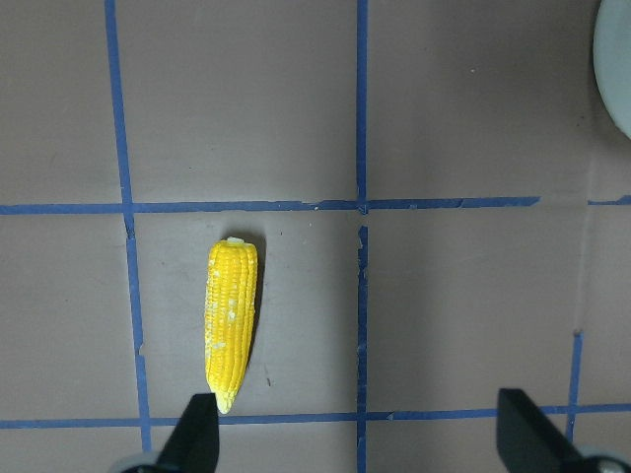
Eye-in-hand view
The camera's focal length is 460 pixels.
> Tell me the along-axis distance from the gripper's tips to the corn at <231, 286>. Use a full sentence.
To be level with the corn at <231, 286>, the gripper must still advance 10.6 inches.
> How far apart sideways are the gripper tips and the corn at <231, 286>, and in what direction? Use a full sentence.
The off-center distance of the corn at <231, 286> from the gripper centerline is 3.8 inches to the left.
